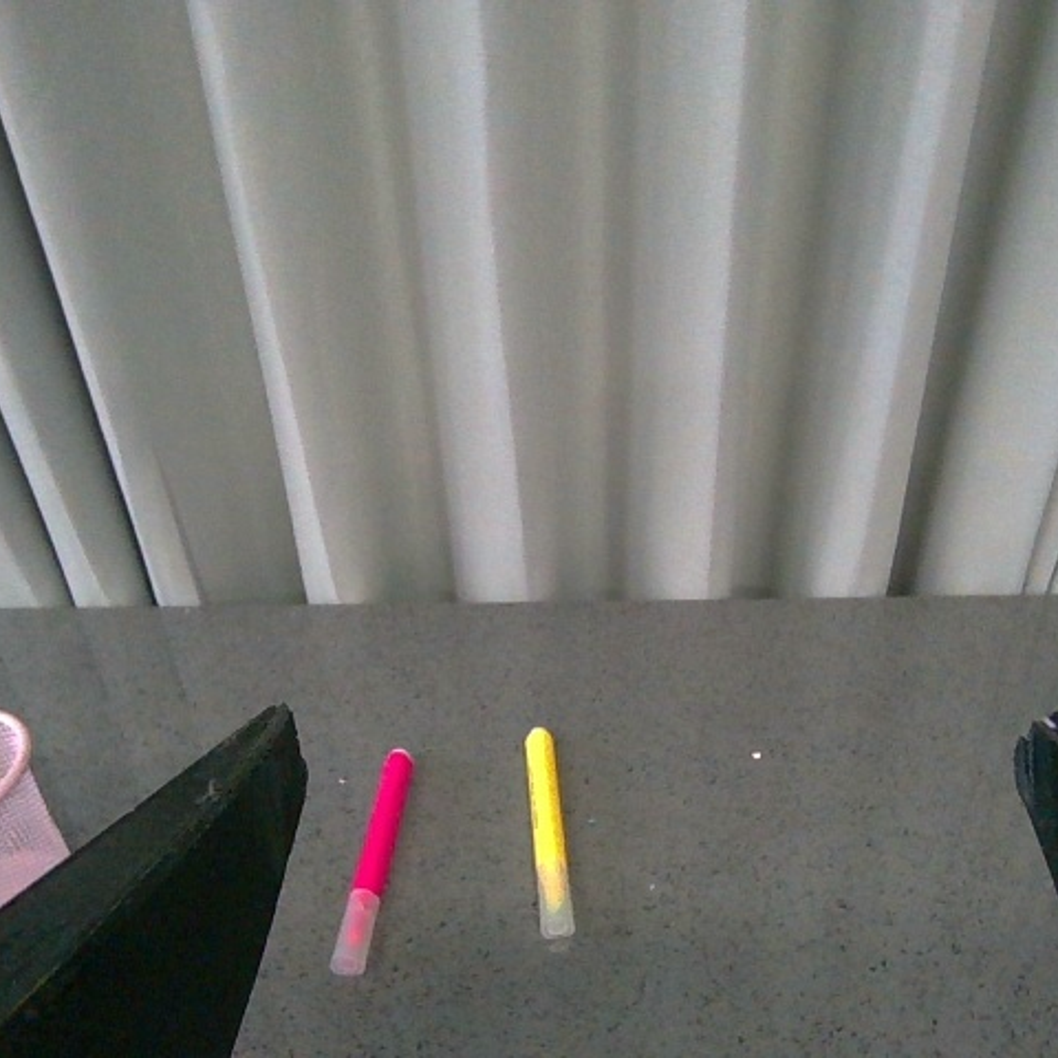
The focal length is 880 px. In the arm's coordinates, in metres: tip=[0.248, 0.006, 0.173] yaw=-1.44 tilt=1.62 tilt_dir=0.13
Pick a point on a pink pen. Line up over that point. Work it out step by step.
Pink pen: at (362, 909)
Where the gripper would land: below the picture
Offset right in the picture ≈ -0.119 m
Offset up in the picture ≈ 0.209 m
Picture right, in the arm's axes = (cos(yaw), sin(yaw)) = (cos(-1.44), sin(-1.44)) = (0.130, -0.991)
Picture up, in the arm's axes = (-sin(yaw), cos(yaw)) = (0.991, 0.130)
Move = offset right × picture right + offset up × picture up = -0.119 × (0.130, -0.991) + 0.209 × (0.991, 0.130) = (0.192, 0.145) m
New position = tip + move = (0.248, 0.006) + (0.192, 0.145) = (0.440, 0.151) m
Distance to move = √(0.192² + 0.145²) = 0.241 m
Lined up before the move (within 0.02 m)? 0.241 ≥ 0.02, so no
